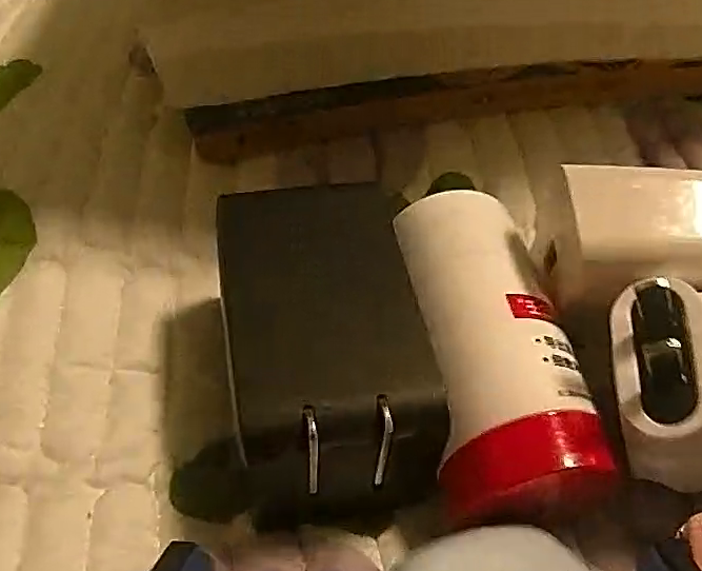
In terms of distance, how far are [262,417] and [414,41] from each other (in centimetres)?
11.2

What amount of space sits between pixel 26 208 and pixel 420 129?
121 millimetres

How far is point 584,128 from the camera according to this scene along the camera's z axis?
0.653 ft

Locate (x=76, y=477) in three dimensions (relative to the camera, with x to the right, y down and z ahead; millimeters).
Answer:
(-60, 39, 125)

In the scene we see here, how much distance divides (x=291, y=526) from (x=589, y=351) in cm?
7.2

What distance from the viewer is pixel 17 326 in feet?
0.489

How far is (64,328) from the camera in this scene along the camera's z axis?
15.1 cm

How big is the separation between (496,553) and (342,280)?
0.058 metres

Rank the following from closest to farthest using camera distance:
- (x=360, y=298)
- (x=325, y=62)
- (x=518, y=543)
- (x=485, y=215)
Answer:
(x=518, y=543) → (x=360, y=298) → (x=485, y=215) → (x=325, y=62)

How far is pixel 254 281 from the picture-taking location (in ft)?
0.410

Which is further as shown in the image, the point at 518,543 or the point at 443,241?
the point at 443,241

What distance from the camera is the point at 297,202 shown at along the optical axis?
14.0 cm

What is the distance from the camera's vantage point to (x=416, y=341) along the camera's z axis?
11.7 centimetres

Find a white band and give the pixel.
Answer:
[468, 2]

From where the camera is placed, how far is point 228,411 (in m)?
0.141

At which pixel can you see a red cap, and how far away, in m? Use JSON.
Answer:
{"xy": [530, 466], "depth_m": 0.108}

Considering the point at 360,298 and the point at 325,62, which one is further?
the point at 325,62

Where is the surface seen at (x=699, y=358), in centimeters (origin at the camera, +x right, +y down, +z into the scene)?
(6.5, 1.2, 10.9)

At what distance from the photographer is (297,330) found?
11.7 cm
